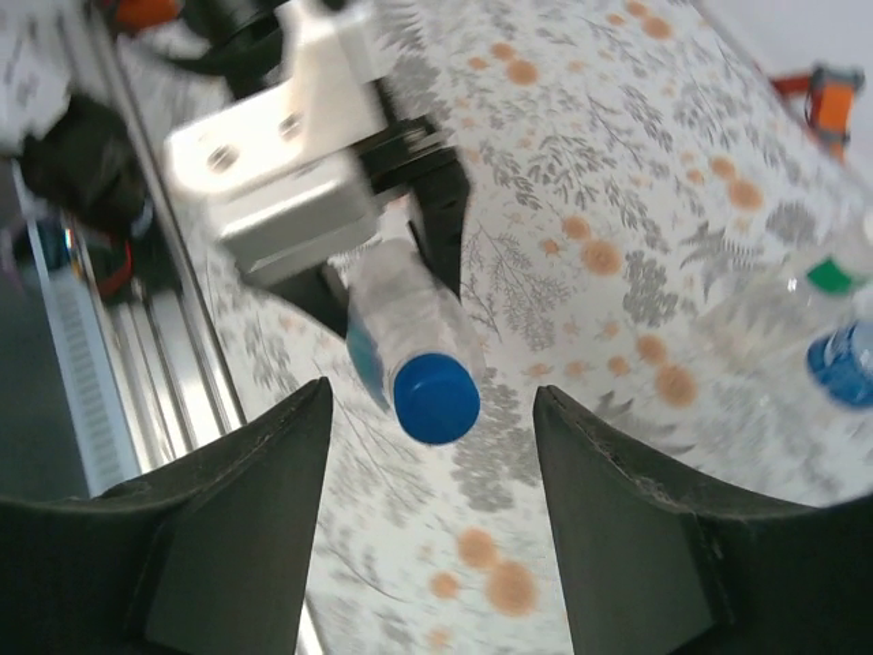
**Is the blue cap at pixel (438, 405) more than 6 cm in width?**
no

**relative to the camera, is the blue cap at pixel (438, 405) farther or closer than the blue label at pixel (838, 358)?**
closer

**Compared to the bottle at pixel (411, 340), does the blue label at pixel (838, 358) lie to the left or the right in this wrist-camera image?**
right

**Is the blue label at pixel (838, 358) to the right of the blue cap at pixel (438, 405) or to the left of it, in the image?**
right

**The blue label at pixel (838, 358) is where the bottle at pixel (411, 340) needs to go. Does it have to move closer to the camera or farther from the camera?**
farther

